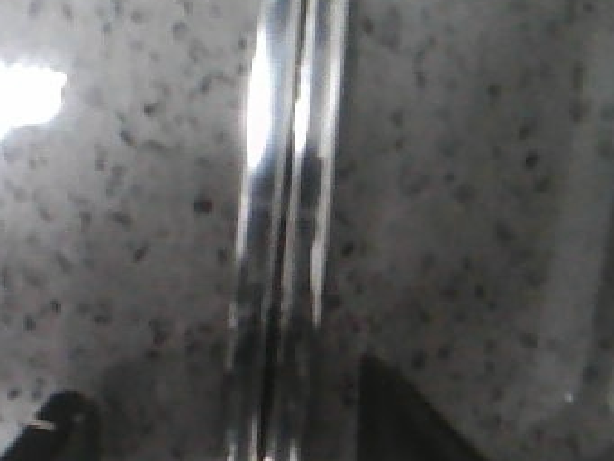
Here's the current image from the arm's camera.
From this vantage point, how far off is the spot at pixel (155, 287) (centimeters)? Answer: ~11.9cm
Please tell me the depth of the spot at pixel (418, 375) as seen from the camera. (in centimeters) Answer: ~13.0cm
How far is the spot at pixel (334, 337) to the spot at pixel (162, 225) (centimeters)? Answer: ~2.9cm
Distance, the spot at pixel (193, 159) to the spot at pixel (418, 375) (centimeters)? Answer: ~4.6cm
Estimate the camera's range to the spot at pixel (193, 159). (in centimeters) Answer: ~11.4cm
the depth at the spot at pixel (334, 337) (centimeters)? Answer: ~12.6cm
